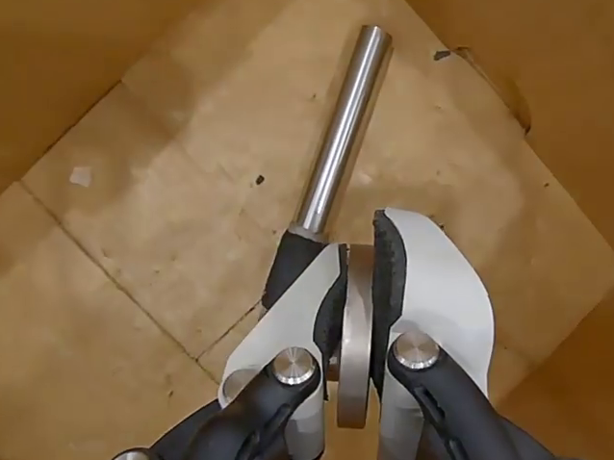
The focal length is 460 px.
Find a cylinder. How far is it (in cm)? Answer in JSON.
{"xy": [372, 49], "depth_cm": 18.9}
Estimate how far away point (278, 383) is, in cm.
7.8
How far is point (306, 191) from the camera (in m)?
0.189
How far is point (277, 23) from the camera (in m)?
0.195
